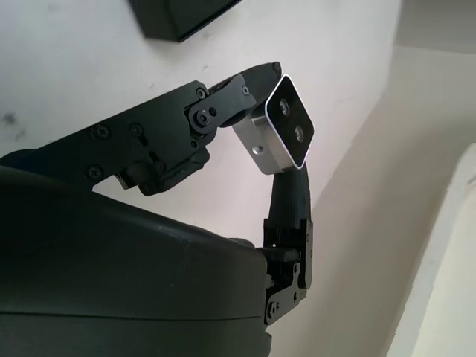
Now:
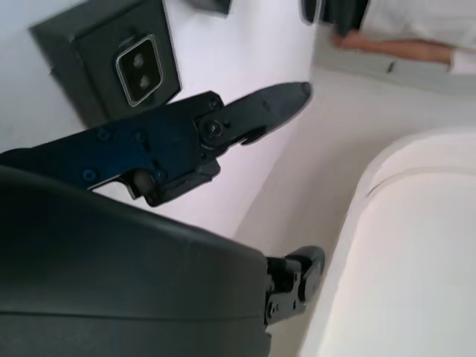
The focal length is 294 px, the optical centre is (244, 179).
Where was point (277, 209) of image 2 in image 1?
[346, 193]
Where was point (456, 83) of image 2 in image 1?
out of view
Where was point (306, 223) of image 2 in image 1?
[381, 211]
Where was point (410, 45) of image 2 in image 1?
out of view
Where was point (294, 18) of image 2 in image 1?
out of view
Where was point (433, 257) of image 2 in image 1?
out of view
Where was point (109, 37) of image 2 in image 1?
out of view
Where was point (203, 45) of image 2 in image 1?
out of view
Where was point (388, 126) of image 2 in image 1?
out of view
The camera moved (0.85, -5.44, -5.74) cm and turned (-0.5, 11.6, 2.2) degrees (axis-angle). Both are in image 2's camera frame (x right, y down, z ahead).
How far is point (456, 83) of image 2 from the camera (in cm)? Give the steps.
In image 1: out of view, so can't triangulate
Estimated depth ≈ 89.0 cm
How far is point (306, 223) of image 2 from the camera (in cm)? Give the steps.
In image 1: (381, 211)
Lens distortion: small
Without the rotation = (381, 211) rotated by (0.5, -11.6, -2.2) degrees = (315, 202)
Parallax in y = 202 − 223 = -21 px
Pixels from centre = 202 − 179 = 23 px
Depth = (focal length × move down − pixels from centre × move ahead) / parallax = (294 × (-5.44) − 23 × (-5.74)) / (-21) = (-1599.36 − (-132.02)) / (-21) = -1467.34 / (-21) = 69.9 cm
